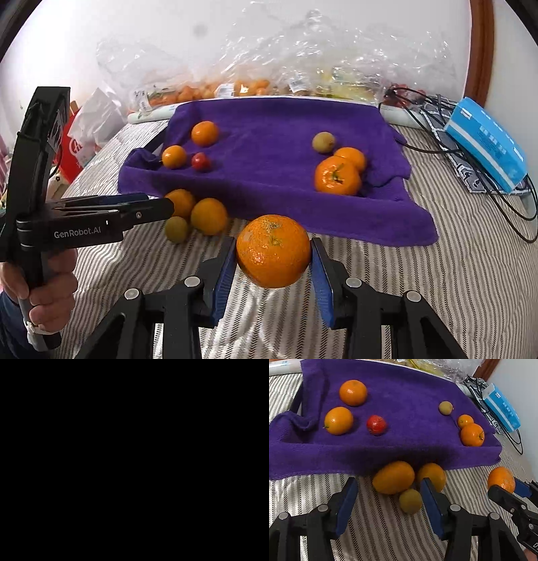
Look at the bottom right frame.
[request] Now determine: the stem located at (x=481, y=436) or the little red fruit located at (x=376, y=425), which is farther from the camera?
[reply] The stem.
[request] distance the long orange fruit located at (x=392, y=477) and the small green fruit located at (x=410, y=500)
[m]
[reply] Around 0.03 metres, point to point.
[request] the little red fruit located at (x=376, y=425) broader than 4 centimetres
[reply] Nope.
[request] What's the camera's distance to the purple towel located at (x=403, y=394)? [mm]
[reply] Approximately 258 millimetres.
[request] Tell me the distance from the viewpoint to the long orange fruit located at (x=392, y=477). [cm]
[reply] I'd say 13 centimetres.
